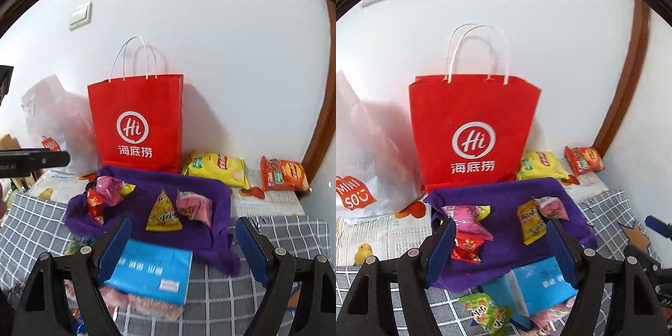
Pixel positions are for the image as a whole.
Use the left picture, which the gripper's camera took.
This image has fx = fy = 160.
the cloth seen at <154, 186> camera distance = 41.4 centimeters
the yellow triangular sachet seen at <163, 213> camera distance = 30.3 centimeters
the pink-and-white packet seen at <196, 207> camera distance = 30.4 centimeters
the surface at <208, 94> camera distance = 38.8 centimeters
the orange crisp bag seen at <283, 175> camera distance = 39.4 centimeters
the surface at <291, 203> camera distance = 35.4 centimeters
